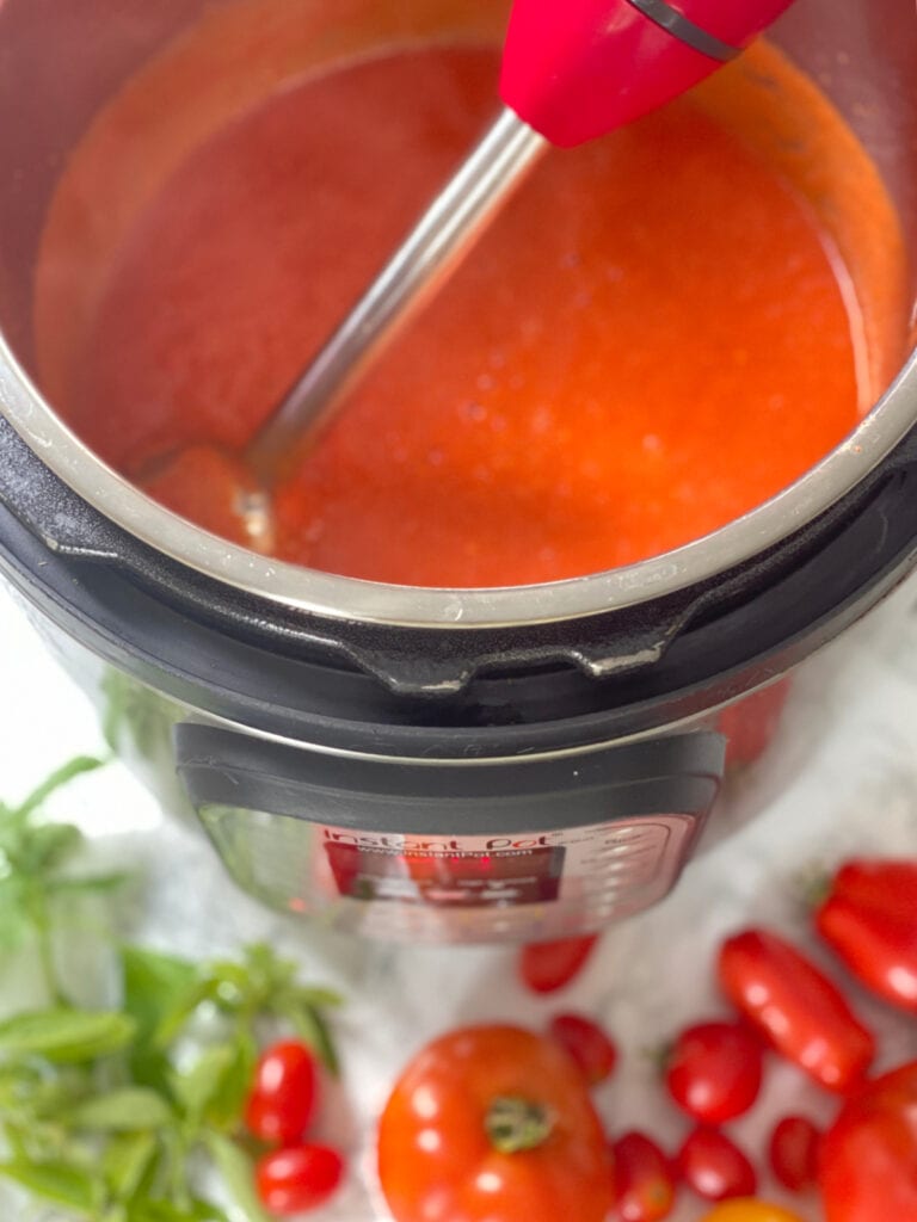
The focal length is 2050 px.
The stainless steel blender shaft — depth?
about 604 mm
